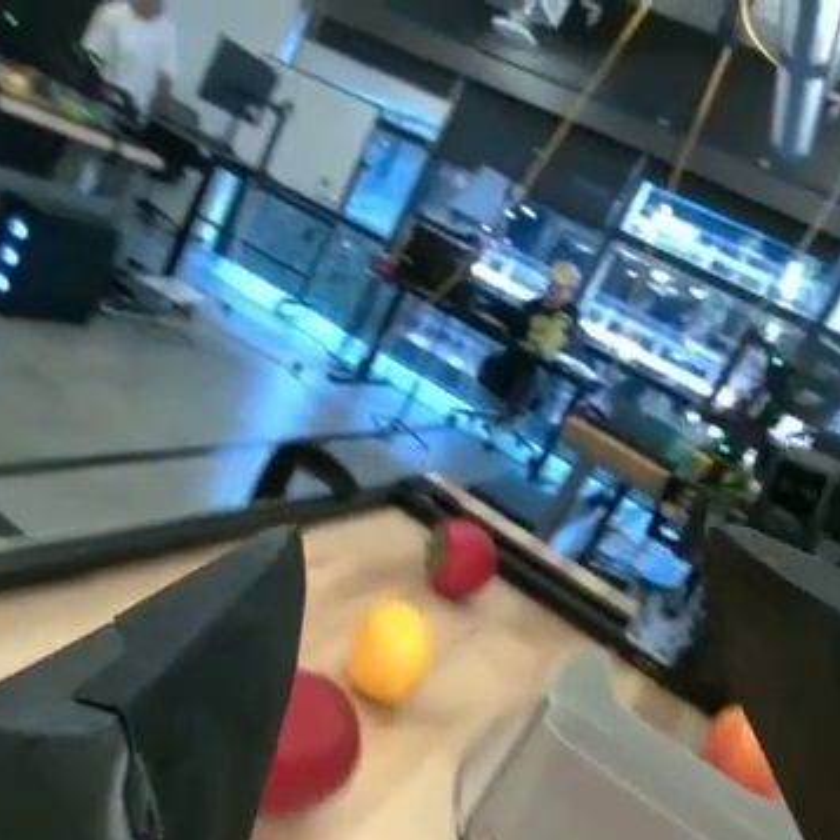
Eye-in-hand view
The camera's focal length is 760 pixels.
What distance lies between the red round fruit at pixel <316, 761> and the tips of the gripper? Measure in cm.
Something like 28.6 cm.
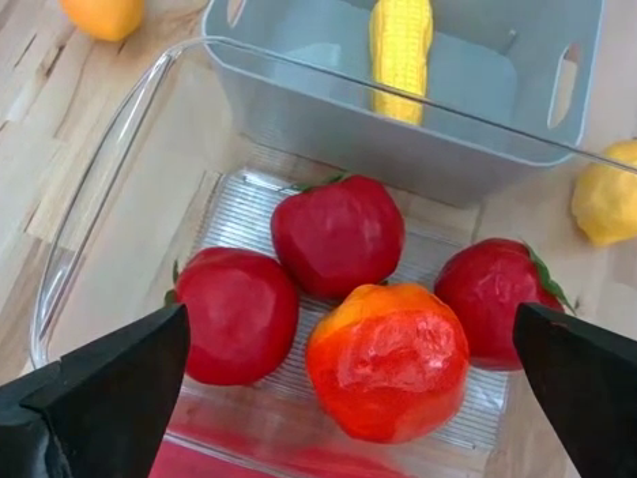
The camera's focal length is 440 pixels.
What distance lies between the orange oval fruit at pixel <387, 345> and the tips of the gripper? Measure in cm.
Something like 8.0 cm.
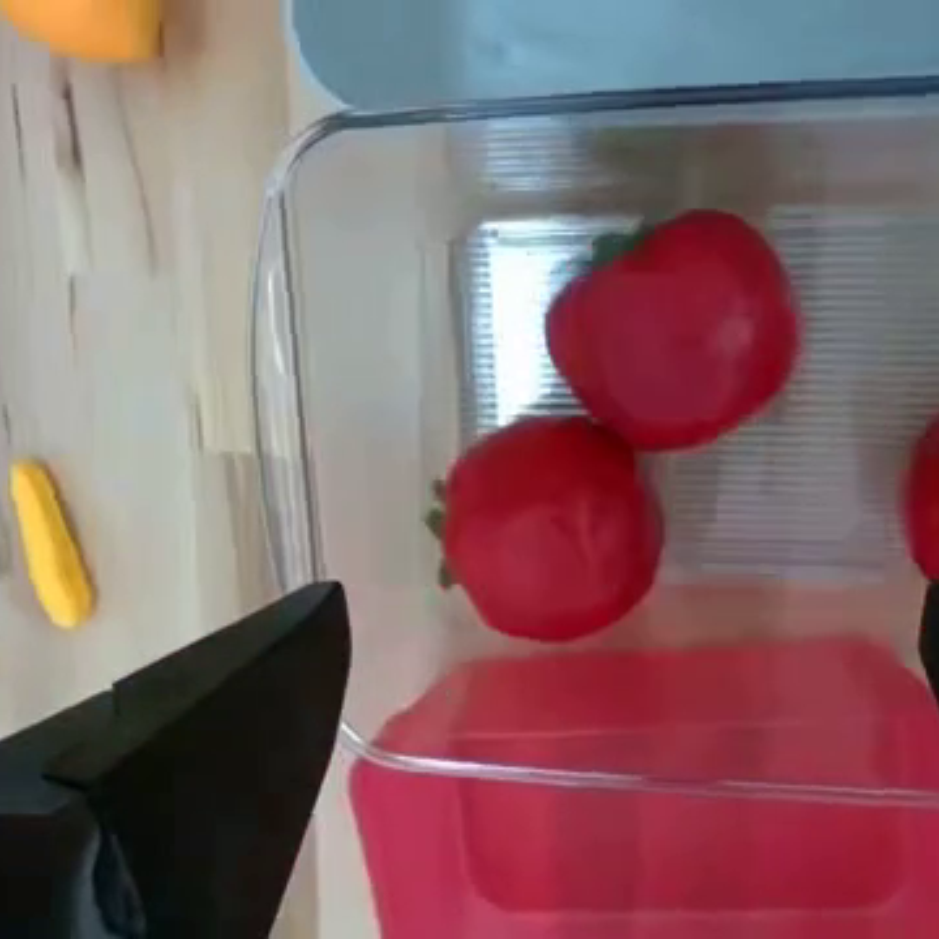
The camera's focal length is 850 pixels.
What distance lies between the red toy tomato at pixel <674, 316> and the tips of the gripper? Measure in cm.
Something like 12.3 cm.
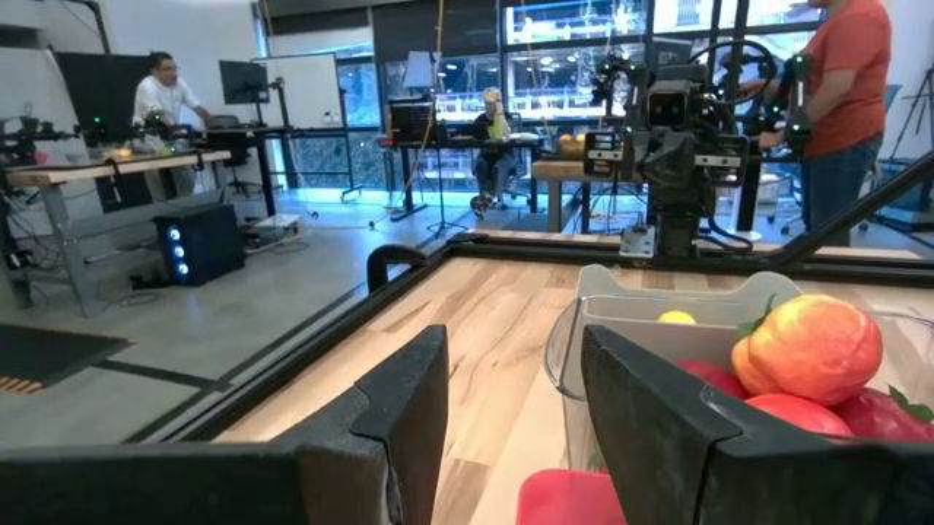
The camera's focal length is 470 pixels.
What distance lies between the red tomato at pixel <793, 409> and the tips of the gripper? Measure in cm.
Something like 23.7 cm.
